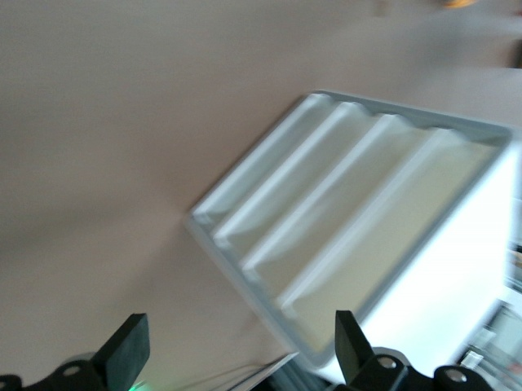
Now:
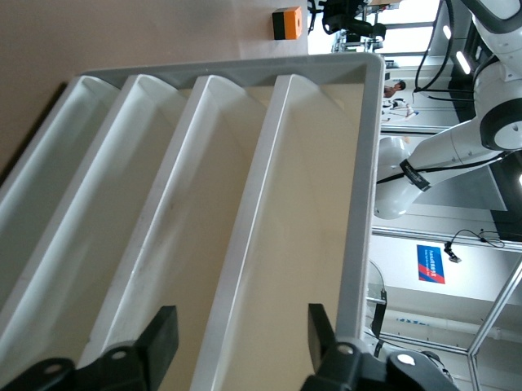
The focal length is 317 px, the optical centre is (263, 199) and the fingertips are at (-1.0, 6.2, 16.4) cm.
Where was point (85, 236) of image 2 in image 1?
[282, 186]
